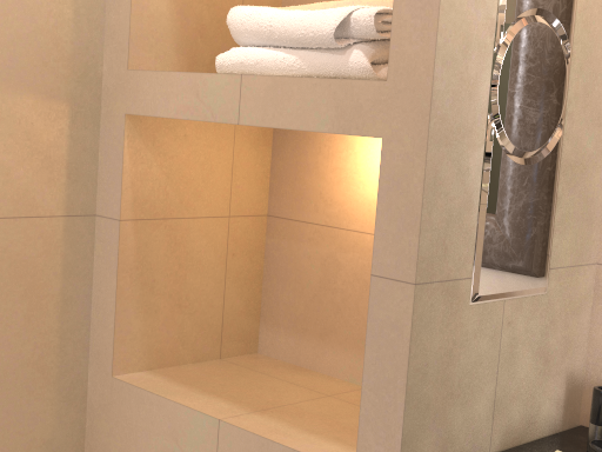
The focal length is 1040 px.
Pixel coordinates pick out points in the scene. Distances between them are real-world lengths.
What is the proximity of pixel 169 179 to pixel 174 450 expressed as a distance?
506 mm

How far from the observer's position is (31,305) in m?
1.88

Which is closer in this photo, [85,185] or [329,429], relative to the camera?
[329,429]

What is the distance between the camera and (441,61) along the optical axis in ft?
4.61

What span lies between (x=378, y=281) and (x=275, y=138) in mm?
734

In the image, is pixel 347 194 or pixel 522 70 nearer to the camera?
pixel 522 70

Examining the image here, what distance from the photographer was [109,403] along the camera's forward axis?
194 cm

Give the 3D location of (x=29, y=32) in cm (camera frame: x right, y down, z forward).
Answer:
(-47, -34, 180)

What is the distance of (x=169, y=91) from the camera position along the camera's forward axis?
5.86 feet

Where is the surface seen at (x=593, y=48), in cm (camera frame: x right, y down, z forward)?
(47, -28, 168)

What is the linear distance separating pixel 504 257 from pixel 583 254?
0.80 ft

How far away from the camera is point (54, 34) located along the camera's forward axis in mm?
1840

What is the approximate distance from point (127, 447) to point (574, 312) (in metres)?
0.83

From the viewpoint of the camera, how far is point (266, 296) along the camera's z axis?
2180mm

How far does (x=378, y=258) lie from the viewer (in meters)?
1.47

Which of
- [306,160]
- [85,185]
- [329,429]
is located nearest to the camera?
[329,429]

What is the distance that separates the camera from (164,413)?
1828 millimetres

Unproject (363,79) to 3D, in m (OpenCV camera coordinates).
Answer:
(0.09, -0.22, 1.55)

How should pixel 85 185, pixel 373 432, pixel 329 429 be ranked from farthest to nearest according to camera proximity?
pixel 85 185
pixel 329 429
pixel 373 432

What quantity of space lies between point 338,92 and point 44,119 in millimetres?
608

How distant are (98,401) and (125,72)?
621 millimetres

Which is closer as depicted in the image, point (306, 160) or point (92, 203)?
point (92, 203)

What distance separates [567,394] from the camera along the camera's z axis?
177 centimetres
